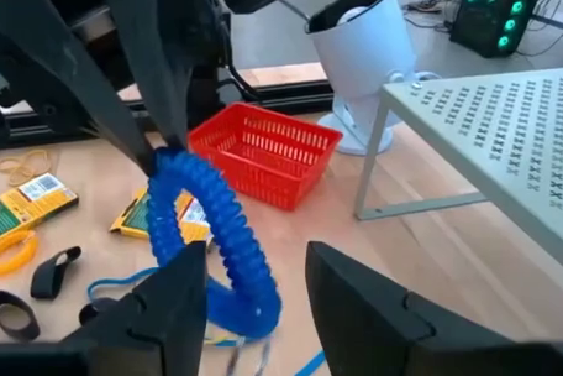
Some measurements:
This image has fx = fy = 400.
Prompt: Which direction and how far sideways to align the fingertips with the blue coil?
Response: Left: 5 mm.

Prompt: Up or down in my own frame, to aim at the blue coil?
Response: Down.

